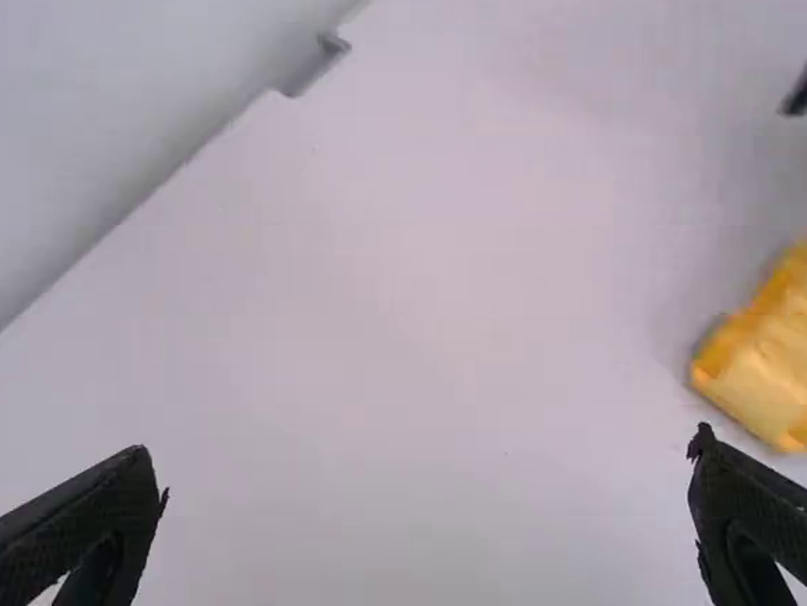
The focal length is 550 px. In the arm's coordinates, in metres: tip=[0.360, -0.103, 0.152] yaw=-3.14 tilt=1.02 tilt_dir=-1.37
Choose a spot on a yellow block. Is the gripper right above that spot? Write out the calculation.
Yellow block: pixel (778, 364)
Where the gripper would land: (546, 549)
Offset right in the picture: about 0.105 m
Offset up in the picture: about 0.062 m
Picture right, in the arm's axes = (cos(yaw), sin(yaw)) = (cos(-3.14), sin(-3.14)) = (-1.000, -0.002)
Picture up, in the arm's axes = (-sin(yaw), cos(yaw)) = (0.002, -1.000)
Move = offset right * picture right + offset up * picture up = 0.105 * (-1.000, -0.002) + 0.062 * (0.002, -1.000) = (-0.105, -0.062) m
New position = tip + move = (0.360, -0.103) + (-0.105, -0.062) = (0.255, -0.165) m
Length of the move = sqrt((-0.105)^2 + (-0.062)^2) = 0.122 m
Lined up (within 0.02 m)? 0.122 >= 0.02, so no
